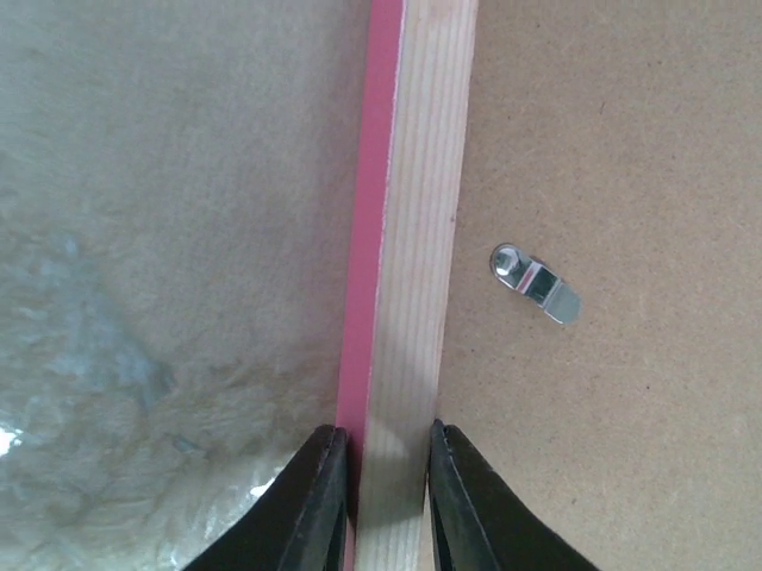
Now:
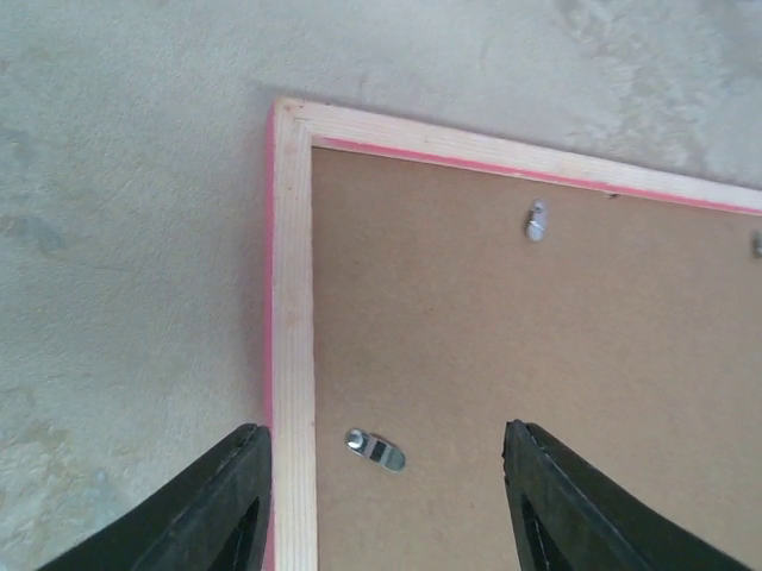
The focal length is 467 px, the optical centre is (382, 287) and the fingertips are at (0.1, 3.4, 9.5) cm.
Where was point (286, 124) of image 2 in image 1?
out of view
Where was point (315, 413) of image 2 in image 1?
[457, 202]
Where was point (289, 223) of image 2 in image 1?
out of view
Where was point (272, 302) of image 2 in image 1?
out of view
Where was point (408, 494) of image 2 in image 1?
[568, 358]
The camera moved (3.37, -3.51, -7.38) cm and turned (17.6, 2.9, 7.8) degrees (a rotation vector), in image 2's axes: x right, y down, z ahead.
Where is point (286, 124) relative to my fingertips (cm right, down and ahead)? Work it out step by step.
In image 1: out of view, so can't triangulate
Depth by eye ~ 17.3 cm
Right of the camera = (x - centre x) * depth / focal length = (286 - 382) * 17.3 / 467 = -3.6 cm
Down from the camera = (y - centre y) * depth / focal length = (124 - 287) * 17.3 / 467 = -6.0 cm
Offset = (right, down, depth) - fingertips = (-3.6, -6.0, 17.3) - (0.1, 3.4, 9.5) = (-3.7, -9.4, 7.8) cm
Between the fingers? no
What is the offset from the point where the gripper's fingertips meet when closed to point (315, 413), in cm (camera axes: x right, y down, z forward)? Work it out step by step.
In image 1: (457, 202)
Lens distortion: small
With the camera's turn undone = (457, 202) rotated by (-17.6, -2.9, -7.8) degrees = (430, 339)
Parallax in x = 430 - 315 = 115 px
Pixels from centre = 430 - 382 = 48 px
Depth = (focal length * move right - pixels from centre * move ahead) / parallax = (467 * 3.37 - 48 * (-7.38)) / 115 = (1573.79 - (-354.24)) / 115 = 1928.03 / 115 = 16.8 cm
Right of the camera = (x - centre x) * depth / focal length = (315 - 382) * 16.8 / 467 = -2.4 cm
Down from the camera = (y - centre y) * depth / focal length = (413 - 287) * 16.8 / 467 = 4.5 cm
Offset = (right, down, depth) - fingertips = (-2.4, 4.5, 16.8) - (0.1, 3.4, 9.5) = (-2.5, 1.1, 7.3) cm
Between the fingers? no
